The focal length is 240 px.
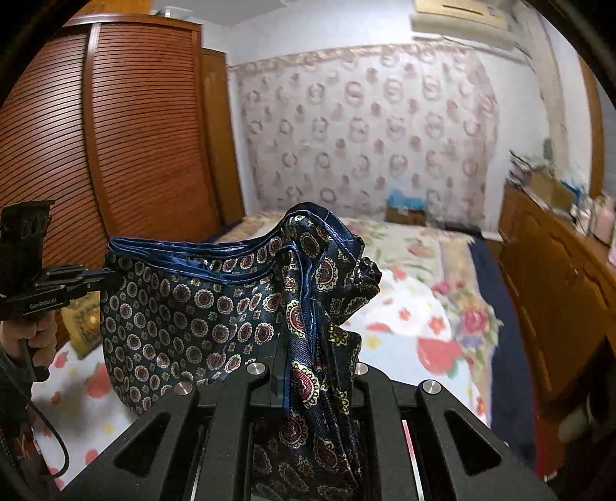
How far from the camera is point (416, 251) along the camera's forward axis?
1192 mm

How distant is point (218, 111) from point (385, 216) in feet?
4.978

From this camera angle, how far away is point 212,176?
1249 millimetres

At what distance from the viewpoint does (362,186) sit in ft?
6.331

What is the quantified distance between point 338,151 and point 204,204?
3.911 ft

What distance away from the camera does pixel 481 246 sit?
1.184m

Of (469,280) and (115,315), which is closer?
(115,315)

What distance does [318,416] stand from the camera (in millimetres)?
80

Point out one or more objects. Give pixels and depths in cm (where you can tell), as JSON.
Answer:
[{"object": "cluttered wooden dresser", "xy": [558, 293]}, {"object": "slatted wardrobe", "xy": [116, 154], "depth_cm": 65.2}, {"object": "garment", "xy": [185, 308]}]

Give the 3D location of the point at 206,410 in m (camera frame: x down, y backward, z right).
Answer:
(0.053, -0.070, -0.036)

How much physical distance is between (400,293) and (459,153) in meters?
1.439

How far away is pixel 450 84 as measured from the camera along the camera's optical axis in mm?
1181

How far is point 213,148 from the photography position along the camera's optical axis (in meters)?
1.190

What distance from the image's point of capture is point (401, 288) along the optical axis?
0.840 meters

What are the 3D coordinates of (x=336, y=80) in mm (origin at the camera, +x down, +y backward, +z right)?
(-1442, -1489, 234)

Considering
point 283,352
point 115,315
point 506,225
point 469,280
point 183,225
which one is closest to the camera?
point 283,352

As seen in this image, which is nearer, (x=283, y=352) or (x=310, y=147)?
(x=283, y=352)

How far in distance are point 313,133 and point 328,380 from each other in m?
2.075
